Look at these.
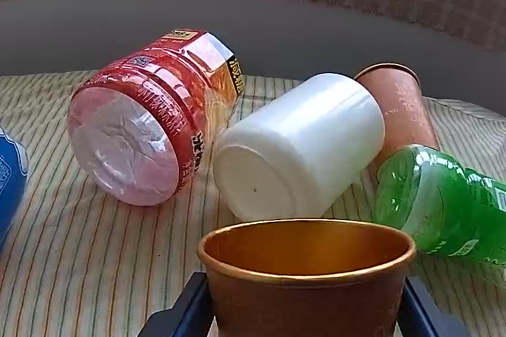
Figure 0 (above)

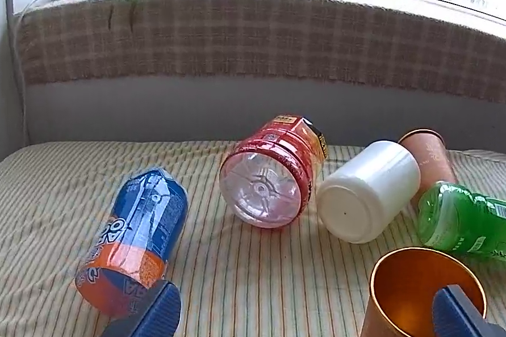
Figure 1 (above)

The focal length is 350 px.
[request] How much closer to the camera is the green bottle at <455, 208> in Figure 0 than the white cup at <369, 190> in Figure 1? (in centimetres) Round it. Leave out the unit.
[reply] 10
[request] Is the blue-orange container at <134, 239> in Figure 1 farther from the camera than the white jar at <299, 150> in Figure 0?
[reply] Yes.
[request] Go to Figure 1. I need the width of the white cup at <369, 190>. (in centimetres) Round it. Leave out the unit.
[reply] 6
